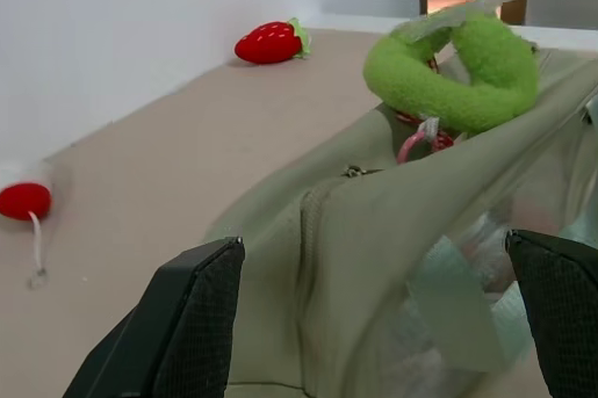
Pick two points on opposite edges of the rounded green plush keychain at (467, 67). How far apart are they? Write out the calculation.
Actual size ≈ 6.8 cm
Edge pixels: (385, 101), (529, 43)
Size in the image = √((529 - 385)² + (101 - 43)²) = 155 px
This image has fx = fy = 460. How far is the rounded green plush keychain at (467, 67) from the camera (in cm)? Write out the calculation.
Distance = focal length × actual size / size in the image = 460 × 6.8 / 155 = 20.2 cm
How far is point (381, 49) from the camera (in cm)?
20.7
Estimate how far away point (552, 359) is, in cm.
8.4
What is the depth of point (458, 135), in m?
0.202
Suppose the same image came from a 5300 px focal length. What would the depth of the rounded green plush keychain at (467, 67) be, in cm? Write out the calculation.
Distance = focal length × actual size / size in the image = 5300 × 6.8 / 155 = 232.5 cm
